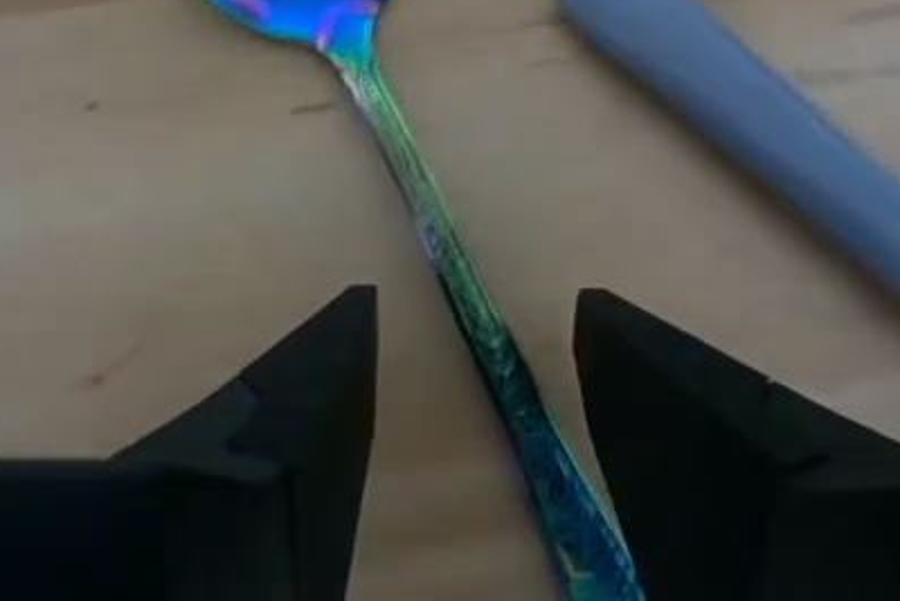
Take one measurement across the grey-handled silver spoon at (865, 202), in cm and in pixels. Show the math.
Actual size ≈ 1.4 cm
Endpoints: (833, 241), (891, 172)
Size in the image = √((891 − 833)² + (241 − 172)²) = 90 px
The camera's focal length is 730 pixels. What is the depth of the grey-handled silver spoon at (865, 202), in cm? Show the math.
Depth = focal length × actual size / size in the image = 730 × 1.4 / 90 = 11.4 cm
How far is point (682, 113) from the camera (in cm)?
11.8
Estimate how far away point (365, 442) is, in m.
0.09
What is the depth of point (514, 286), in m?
0.11
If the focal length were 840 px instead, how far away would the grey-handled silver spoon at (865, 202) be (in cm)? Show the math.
Depth = focal length × actual size / size in the image = 840 × 1.4 / 90 = 13.1 cm
